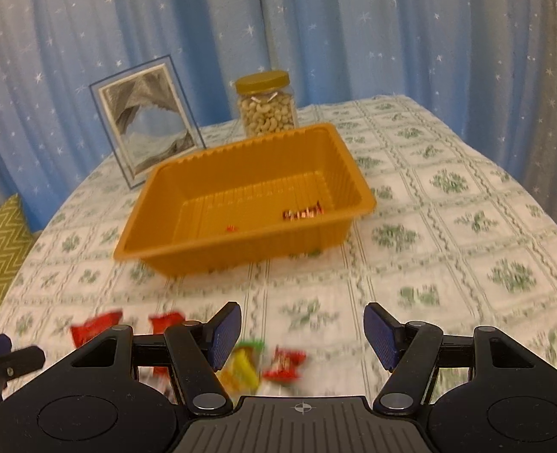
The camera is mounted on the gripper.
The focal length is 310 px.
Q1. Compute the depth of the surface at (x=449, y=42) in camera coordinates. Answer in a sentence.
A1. The z-distance from the camera to the surface at (x=449, y=42) is 0.695 meters.

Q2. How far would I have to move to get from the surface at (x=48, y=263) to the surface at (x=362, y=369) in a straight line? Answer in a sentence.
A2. The estimated distance from the surface at (x=362, y=369) to the surface at (x=48, y=263) is 0.508 meters.

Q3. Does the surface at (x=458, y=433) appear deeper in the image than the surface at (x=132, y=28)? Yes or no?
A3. no

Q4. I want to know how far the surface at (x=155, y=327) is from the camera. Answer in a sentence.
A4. The z-distance from the camera to the surface at (x=155, y=327) is 0.265 meters.

